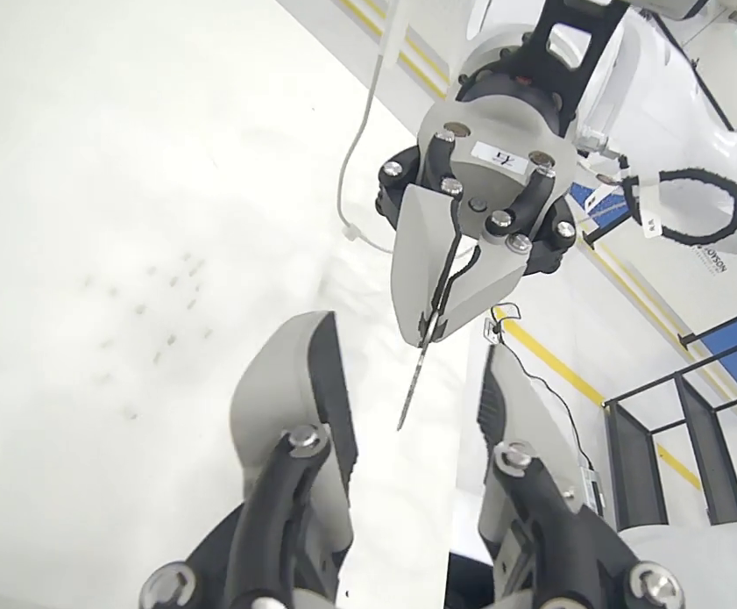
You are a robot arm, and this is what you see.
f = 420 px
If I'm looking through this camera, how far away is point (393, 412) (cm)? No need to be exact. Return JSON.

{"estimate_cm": 35}

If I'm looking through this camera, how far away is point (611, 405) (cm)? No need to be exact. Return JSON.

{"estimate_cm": 204}

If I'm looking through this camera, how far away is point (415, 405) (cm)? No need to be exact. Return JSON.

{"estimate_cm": 37}

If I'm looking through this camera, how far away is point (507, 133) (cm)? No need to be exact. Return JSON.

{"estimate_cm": 19}

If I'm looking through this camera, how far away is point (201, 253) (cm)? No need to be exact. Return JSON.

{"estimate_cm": 32}

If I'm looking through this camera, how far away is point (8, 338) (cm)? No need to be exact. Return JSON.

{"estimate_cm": 22}

